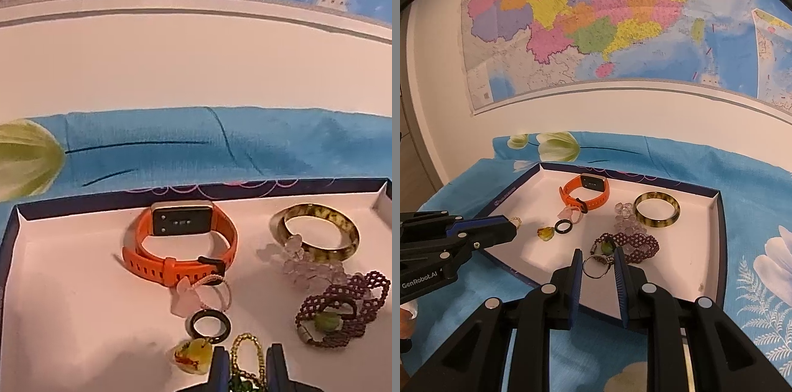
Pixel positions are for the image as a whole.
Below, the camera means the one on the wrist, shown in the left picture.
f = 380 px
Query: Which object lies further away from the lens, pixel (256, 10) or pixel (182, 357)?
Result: Pixel (256, 10) is more distant.
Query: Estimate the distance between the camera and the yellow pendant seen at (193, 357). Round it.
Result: It's roughly 7 inches from the lens.
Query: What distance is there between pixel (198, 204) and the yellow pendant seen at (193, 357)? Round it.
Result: My estimate is 4 inches.
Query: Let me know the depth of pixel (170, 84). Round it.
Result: The depth is 14 inches.
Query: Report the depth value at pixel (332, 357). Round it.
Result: It's roughly 7 inches from the lens.
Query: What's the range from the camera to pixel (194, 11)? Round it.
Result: It's roughly 12 inches from the lens.
